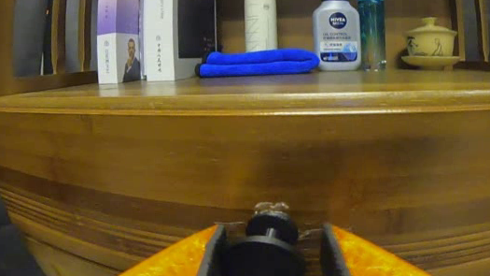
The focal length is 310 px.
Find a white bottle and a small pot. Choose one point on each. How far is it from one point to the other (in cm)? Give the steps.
White bottle: at (334, 18), depth ≈ 36.8 cm
Small pot: at (429, 38), depth ≈ 37.3 cm
Offset across the image ≈ 13.6 cm
Depth offset = 37.3 − 36.8 = 0.5 cm
Distance = √(offset across the image² + depth offset²) = √(13.6² + 0.5²) = 13.6 cm
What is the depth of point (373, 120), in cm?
14.0
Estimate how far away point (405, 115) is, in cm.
13.9
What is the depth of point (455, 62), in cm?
37.5
